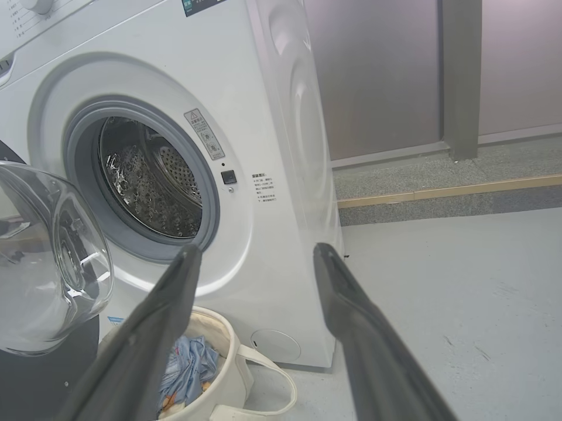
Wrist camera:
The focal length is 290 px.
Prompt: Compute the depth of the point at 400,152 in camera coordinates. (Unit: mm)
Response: 1315 mm.

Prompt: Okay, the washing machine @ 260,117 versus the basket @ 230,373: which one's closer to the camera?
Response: The washing machine.

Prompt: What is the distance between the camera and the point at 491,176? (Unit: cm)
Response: 101.7 cm.

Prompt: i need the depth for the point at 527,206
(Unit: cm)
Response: 98.3 cm.

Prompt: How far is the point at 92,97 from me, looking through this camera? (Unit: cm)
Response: 45.1 cm.

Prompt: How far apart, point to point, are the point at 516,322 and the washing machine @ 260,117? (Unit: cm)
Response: 69.8 cm.

